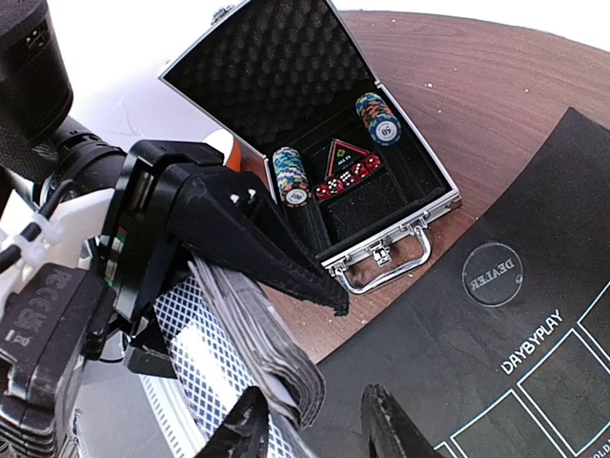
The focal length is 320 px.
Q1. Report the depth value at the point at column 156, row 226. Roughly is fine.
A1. 4 inches

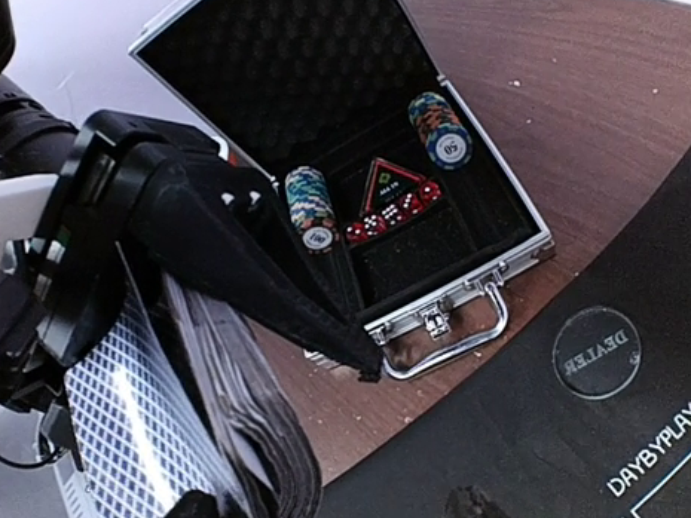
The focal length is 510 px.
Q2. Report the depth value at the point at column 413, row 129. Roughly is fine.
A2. 19 inches

